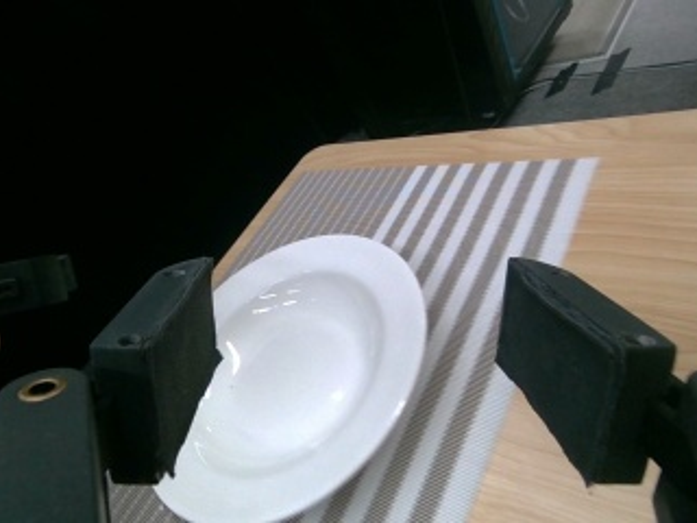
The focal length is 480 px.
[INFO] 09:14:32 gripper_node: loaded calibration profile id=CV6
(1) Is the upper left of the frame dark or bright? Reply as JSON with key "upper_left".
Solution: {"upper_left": "dark"}
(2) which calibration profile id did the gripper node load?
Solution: The gripper node loaded calibration profile CV6.
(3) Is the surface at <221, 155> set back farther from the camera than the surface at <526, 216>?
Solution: yes
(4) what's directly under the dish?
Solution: a striped placemat
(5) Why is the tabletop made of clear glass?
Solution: It isn't clear glass, the tabletop has a light wood-grain look.
